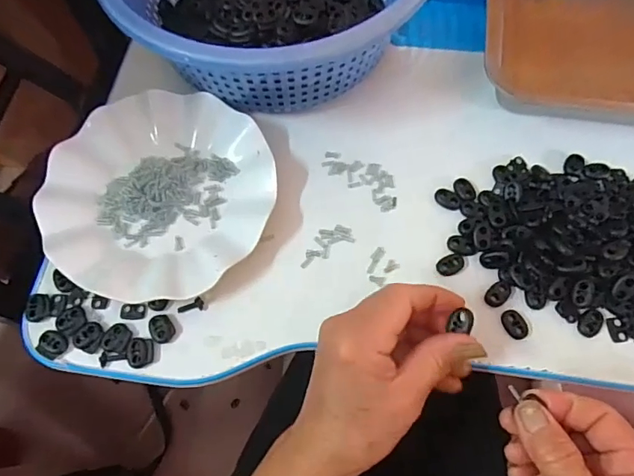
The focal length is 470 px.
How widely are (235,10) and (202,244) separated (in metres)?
0.198

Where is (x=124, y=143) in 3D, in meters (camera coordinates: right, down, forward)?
(-0.167, -0.082, 0.411)

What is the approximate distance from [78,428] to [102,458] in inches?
3.23

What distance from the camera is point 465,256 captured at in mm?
366

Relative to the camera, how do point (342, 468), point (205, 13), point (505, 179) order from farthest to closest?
point (205, 13)
point (505, 179)
point (342, 468)

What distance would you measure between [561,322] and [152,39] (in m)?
0.357

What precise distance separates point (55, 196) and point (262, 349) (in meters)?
0.206

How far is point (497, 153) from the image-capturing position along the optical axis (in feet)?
1.319

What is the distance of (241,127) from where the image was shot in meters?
0.401

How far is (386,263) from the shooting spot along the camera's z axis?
1.204 ft

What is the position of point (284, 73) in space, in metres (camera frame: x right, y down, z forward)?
(-0.024, -0.123, 0.356)

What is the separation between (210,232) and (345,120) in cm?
15.7

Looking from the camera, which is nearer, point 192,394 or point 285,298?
point 285,298

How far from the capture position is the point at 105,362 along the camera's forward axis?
0.341 metres

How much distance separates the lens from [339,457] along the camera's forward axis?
25.4 cm

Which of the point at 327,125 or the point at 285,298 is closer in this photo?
the point at 285,298

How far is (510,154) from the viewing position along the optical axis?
40.1 centimetres

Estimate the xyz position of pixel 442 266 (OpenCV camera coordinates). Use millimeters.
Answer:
(96, 22, 364)

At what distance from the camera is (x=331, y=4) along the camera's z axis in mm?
426

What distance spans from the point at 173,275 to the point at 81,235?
0.084 meters

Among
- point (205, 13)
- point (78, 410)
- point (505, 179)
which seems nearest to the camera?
point (505, 179)

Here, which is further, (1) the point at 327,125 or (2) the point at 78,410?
(2) the point at 78,410

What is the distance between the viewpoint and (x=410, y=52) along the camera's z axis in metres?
0.457
